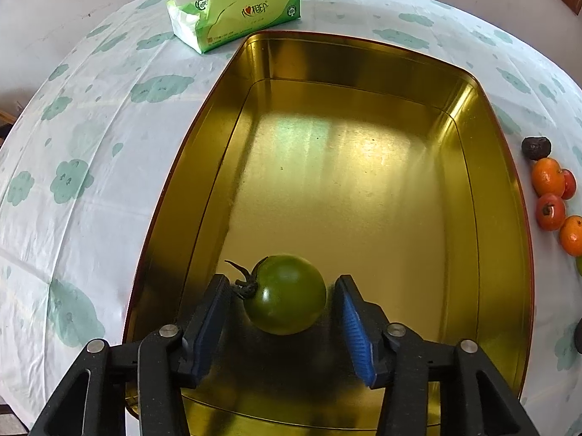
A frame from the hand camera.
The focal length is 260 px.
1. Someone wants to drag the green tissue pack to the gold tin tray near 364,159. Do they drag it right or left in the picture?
right
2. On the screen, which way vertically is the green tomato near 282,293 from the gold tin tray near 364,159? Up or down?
down
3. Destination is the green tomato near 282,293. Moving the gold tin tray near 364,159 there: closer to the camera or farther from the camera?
closer
